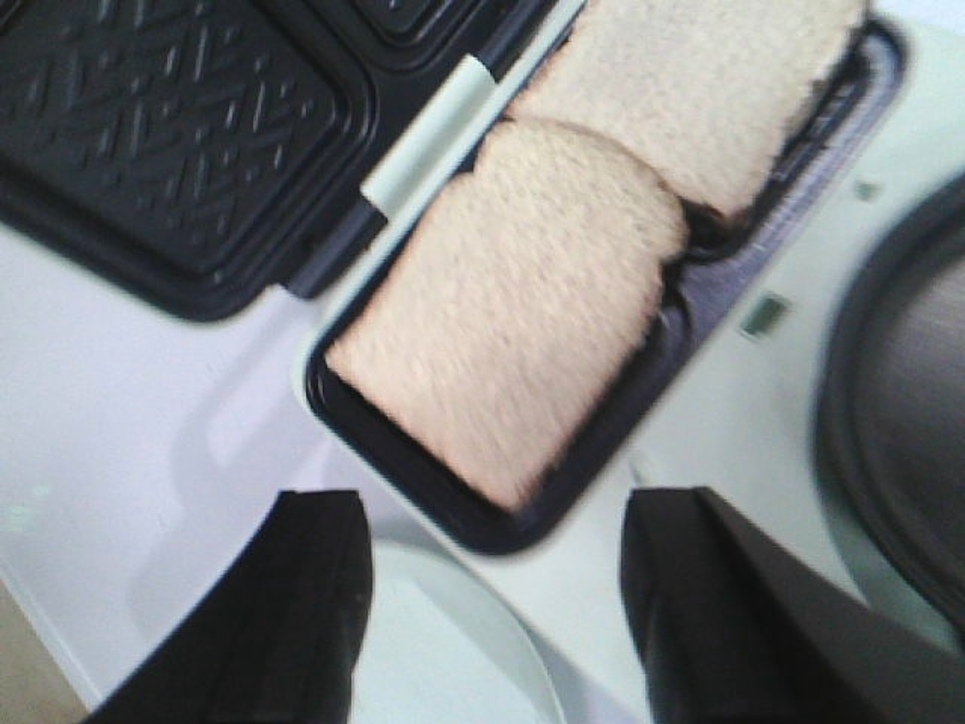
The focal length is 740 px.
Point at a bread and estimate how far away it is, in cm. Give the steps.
Position in the image: (517, 302)
Opposite edges: (417, 441), (624, 153)
Size in pixels = √((624 - 417)² + (441 - 153)²) = 355 px
True size ≈ 11.5 cm
Depth = focal length · true size / size in pixels = 740 · 11.5 / 355 = 24.0 cm
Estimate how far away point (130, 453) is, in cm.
40.9
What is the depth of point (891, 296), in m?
0.230
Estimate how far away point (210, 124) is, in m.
0.267
